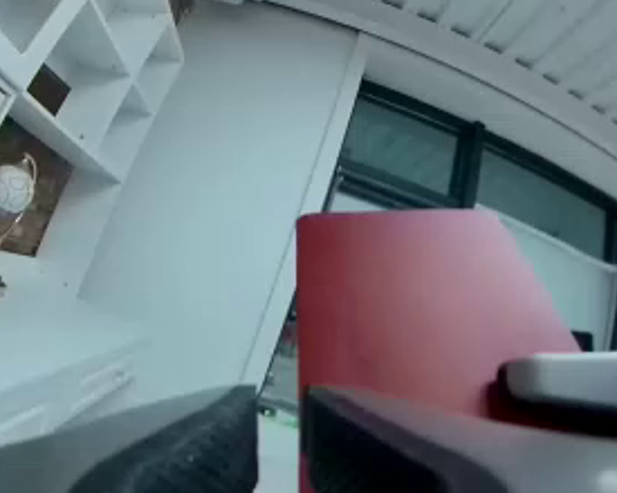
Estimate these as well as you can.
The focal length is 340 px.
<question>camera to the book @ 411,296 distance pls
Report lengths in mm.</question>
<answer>210 mm</answer>
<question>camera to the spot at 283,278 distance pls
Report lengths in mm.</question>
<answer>1624 mm</answer>
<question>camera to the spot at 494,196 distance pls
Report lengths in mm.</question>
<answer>2353 mm</answer>
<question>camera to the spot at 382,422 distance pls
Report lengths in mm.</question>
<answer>86 mm</answer>
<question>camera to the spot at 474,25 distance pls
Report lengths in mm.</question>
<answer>1826 mm</answer>
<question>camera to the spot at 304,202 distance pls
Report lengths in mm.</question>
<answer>1704 mm</answer>
